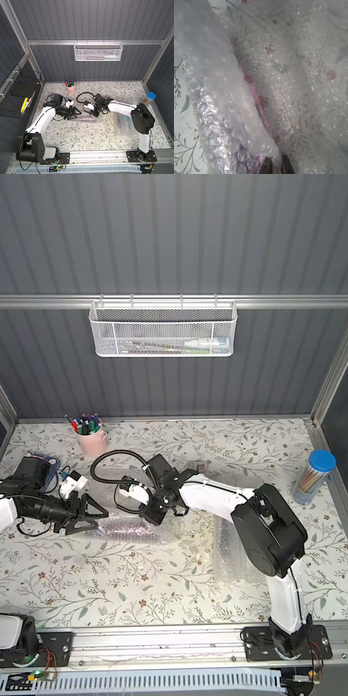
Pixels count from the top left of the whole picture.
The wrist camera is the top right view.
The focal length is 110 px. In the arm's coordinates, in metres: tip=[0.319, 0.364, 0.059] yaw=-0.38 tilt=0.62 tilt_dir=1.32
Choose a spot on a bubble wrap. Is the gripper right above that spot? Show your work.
Bubble wrap: pixel (323, 76)
Going straight down, the gripper lands at: (279, 156)
Gap right in the picture: about 0.052 m
Gap up in the picture: about 0.082 m
Picture right, in the arm's axes = (cos(yaw), sin(yaw)) = (cos(-0.38), sin(-0.38)) = (0.929, -0.371)
Picture up, in the arm's axes = (-sin(yaw), cos(yaw)) = (0.371, 0.929)
Move = gap right * picture right + gap up * picture up = 0.052 * (0.929, -0.371) + 0.082 * (0.371, 0.929) = (0.079, 0.057) m
Goal = tip + move = (0.319, 0.364) + (0.079, 0.057) = (0.398, 0.421) m
Distance to move = sqrt(0.079^2 + 0.057^2) = 0.097 m
Lined up (within 0.02 m)? 0.097 >= 0.02, so no
